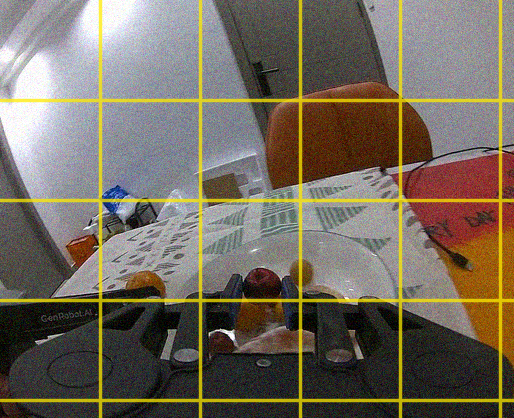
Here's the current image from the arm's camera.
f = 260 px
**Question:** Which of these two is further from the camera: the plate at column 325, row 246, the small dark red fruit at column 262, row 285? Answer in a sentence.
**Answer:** Between the plate at column 325, row 246 and the small dark red fruit at column 262, row 285, the more distant from the lens is the plate.

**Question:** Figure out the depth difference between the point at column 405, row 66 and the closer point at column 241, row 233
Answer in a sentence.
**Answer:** The difference in camera distance, the point at column 405, row 66 minus the point at column 241, row 233, is 65.7 centimeters.

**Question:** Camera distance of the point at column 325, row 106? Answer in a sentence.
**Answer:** The point at column 325, row 106 has a depth from the camera of 68.9 centimeters.

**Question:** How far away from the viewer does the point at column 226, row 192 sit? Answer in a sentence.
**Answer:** By my estimate, the point at column 226, row 192 is 177.1 centimeters from the camera.

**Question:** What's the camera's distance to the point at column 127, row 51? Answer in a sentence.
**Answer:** The point at column 127, row 51 sits 143.2 centimeters from the camera.

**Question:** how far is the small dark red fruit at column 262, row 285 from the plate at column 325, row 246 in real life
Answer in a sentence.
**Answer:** The distance of the plate at column 325, row 246 from the small dark red fruit at column 262, row 285 is about 14.4 centimeters.

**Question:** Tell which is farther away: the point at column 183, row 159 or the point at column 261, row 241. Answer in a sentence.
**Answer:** Comparing the point at column 261, row 241 and the point at column 183, row 159, the more distant object is the point at column 183, row 159.

